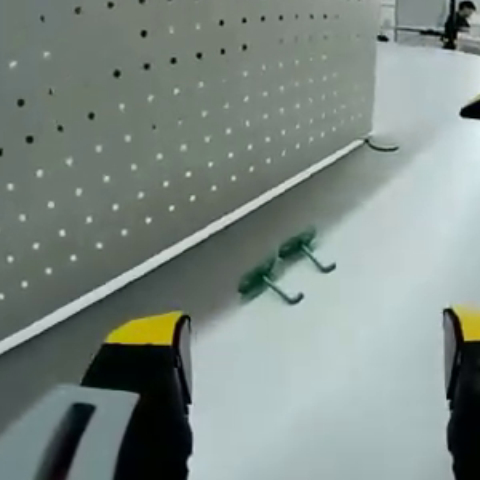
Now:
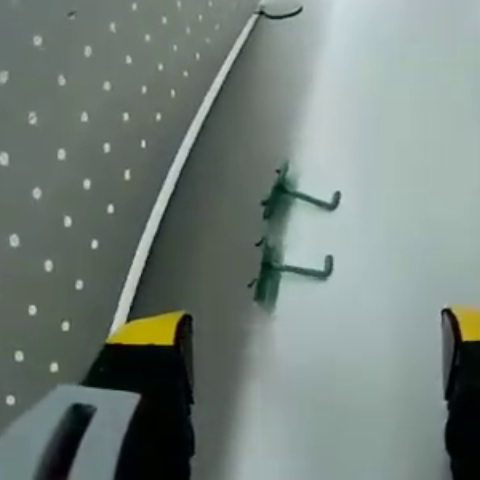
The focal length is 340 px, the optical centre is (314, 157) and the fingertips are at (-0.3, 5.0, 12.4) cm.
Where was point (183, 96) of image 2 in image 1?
[259, 175]
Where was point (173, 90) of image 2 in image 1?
[253, 167]
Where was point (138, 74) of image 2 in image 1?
[230, 144]
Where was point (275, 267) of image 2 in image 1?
[266, 282]
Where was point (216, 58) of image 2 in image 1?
[303, 161]
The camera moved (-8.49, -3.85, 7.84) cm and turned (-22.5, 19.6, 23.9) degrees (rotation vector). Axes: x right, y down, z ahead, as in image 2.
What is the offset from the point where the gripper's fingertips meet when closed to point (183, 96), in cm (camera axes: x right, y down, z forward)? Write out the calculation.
Match in image 1: (259, 175)
Lens distortion: too large to triangulate
Estimated depth ≈ 25.6 cm
Right of the camera ≈ -10.6 cm
Down from the camera ≈ -4.9 cm
From the fingertips = (right, down, depth) - fingertips = (-10.6, -4.9, 25.6) - (-0.3, 5.0, 12.4) = (-10.3, -9.9, 13.2) cm
Between the fingers? no
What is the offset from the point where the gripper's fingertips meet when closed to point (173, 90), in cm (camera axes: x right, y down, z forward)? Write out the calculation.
Match in image 1: (253, 167)
Lens distortion: too large to triangulate
Estimated depth ≈ 24.2 cm
Right of the camera ≈ -10.9 cm
Down from the camera ≈ -5.1 cm
From the fingertips = (right, down, depth) - fingertips = (-10.9, -5.1, 24.2) - (-0.3, 5.0, 12.4) = (-10.6, -10.1, 11.8) cm
Between the fingers? no
